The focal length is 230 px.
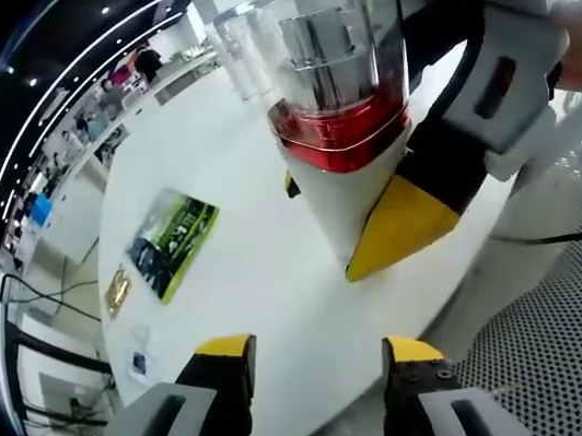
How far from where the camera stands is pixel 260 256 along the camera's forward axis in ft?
0.641

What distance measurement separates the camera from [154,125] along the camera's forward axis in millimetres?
654

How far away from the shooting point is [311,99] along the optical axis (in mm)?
53

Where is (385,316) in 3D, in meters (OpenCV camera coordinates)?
(0.062, 0.065, 0.134)

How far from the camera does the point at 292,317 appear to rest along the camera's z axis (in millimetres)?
156

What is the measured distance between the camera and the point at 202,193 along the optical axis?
279 millimetres

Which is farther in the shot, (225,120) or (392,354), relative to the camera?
(225,120)

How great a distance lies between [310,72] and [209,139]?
37.1 centimetres

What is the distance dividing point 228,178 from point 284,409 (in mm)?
248

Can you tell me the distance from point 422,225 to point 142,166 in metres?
0.557

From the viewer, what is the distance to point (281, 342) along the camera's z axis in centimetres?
14.7

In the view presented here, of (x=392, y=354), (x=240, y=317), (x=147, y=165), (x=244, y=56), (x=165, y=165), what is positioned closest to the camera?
(x=392, y=354)

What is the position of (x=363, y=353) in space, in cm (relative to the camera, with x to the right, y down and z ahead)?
(4.5, 8.7, 12.5)

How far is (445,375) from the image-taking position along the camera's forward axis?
0.173ft

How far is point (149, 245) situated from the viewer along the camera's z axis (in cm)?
26.4

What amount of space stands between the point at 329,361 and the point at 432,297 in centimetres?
8.2

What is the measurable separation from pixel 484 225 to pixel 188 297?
0.270 m

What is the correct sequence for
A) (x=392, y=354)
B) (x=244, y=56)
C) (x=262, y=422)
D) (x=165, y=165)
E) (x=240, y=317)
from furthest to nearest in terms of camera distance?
1. (x=165, y=165)
2. (x=244, y=56)
3. (x=240, y=317)
4. (x=262, y=422)
5. (x=392, y=354)

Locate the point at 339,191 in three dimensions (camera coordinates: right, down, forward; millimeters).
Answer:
(15, -8, 69)

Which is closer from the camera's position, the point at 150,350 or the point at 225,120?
the point at 150,350

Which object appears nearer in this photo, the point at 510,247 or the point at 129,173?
the point at 510,247

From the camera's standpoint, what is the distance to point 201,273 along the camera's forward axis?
0.680 feet

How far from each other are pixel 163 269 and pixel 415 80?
11.05 inches
